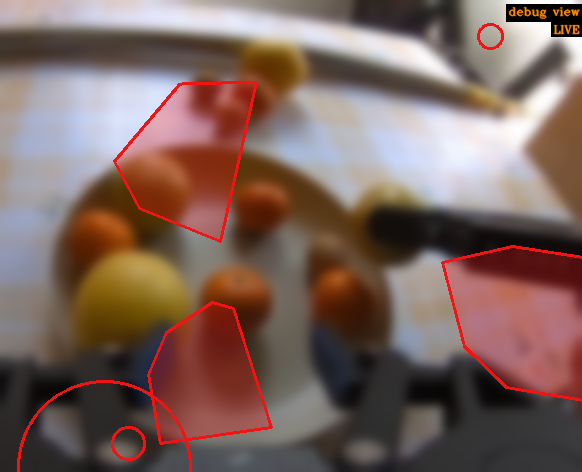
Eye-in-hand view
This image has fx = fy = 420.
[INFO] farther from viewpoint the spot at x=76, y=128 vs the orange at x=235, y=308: spot at x=76, y=128
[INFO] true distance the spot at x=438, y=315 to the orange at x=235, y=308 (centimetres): 16.8
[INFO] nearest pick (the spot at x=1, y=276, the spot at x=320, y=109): spot at x=1, y=276
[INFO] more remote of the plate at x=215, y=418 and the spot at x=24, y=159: spot at x=24, y=159
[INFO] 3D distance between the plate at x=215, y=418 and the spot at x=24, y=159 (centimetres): 21.7
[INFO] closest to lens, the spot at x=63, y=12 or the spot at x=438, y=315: spot at x=438, y=315
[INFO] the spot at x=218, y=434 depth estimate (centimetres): 18.2
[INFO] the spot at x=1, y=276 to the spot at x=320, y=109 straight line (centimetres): 32.1
